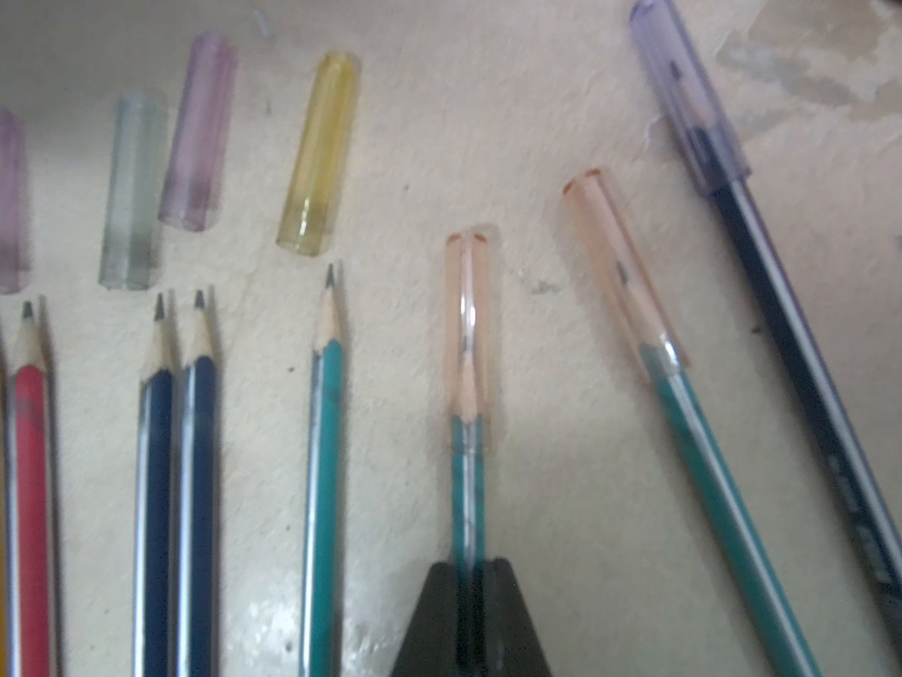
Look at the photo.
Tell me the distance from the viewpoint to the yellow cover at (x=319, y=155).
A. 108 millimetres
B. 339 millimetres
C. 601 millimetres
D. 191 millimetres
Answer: A. 108 millimetres
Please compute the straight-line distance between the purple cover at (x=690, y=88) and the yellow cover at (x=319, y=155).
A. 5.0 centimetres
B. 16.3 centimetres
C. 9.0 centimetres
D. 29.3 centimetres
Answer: C. 9.0 centimetres
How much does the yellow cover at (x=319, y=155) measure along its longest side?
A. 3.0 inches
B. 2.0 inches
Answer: B. 2.0 inches
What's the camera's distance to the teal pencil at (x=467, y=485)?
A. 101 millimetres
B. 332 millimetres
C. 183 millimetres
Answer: A. 101 millimetres
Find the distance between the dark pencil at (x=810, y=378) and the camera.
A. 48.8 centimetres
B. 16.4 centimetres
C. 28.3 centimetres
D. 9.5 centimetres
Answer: D. 9.5 centimetres
